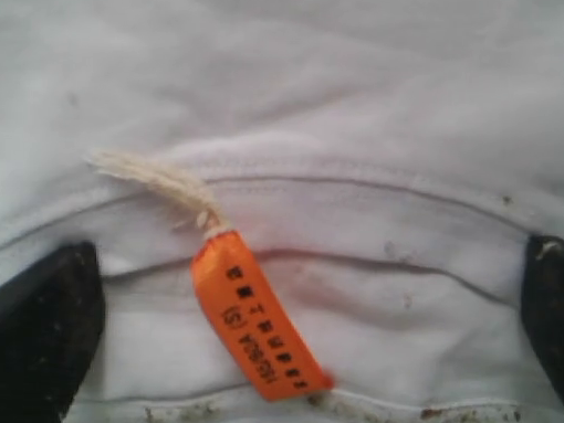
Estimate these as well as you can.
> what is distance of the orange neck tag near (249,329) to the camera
110 millimeters.
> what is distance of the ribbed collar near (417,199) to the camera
118 millimeters.
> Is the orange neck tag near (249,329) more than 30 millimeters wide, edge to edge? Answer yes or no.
No.
